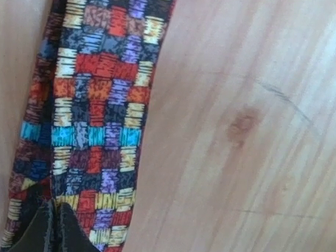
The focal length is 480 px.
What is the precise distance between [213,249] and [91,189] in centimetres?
8.5

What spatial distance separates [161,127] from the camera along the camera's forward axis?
0.186 meters

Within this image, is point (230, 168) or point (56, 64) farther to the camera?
point (230, 168)

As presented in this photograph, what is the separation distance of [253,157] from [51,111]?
93 mm

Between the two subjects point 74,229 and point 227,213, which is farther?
point 227,213

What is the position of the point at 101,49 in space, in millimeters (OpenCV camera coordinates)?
(-21, -24, 152)

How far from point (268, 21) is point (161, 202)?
0.081m

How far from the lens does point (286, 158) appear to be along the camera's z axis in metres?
0.220

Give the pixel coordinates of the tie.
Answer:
[95, 72]

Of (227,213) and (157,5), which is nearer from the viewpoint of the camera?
(157,5)

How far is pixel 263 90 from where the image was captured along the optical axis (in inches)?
7.80

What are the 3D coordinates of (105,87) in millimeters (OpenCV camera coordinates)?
(-21, -12, 158)

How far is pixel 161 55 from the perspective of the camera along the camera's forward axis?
172mm

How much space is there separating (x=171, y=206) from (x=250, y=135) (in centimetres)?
4.3

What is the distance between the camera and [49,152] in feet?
0.529

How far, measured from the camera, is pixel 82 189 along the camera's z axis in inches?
6.48

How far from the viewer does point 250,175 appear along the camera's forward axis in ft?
0.710

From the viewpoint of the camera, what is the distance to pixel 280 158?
0.717 ft
